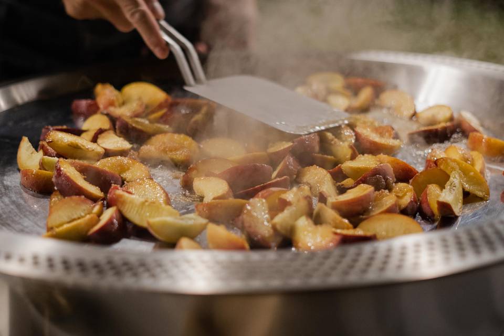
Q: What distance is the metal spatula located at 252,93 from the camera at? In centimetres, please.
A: About 86.5 cm.
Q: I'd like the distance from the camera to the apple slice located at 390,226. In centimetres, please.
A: About 63.1 cm.
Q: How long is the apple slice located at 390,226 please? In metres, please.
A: About 0.055 m.
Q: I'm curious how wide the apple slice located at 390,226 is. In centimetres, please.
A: About 2.1 cm.
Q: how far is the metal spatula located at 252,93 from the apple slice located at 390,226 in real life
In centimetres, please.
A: About 29.7 cm.
